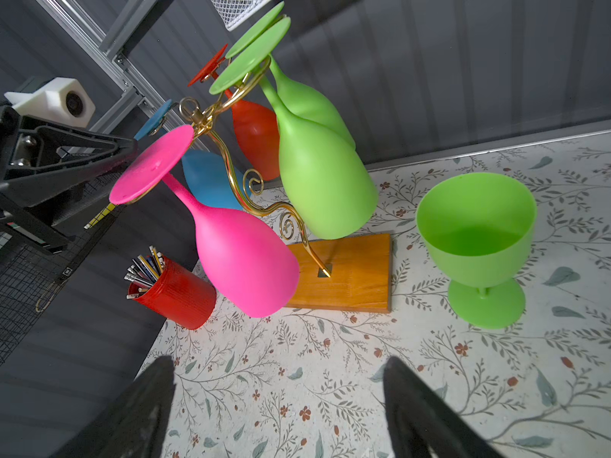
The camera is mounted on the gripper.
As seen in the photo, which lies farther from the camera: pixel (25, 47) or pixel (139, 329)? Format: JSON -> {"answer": "pixel (139, 329)"}
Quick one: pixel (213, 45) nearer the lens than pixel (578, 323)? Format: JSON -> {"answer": false}
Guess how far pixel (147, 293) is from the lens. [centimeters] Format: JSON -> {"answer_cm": 46.3}
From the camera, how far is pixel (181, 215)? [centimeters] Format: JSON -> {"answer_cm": 72.5}
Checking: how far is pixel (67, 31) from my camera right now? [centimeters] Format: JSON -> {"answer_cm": 50.1}
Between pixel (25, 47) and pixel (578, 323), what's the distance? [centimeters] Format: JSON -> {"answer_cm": 95.4}
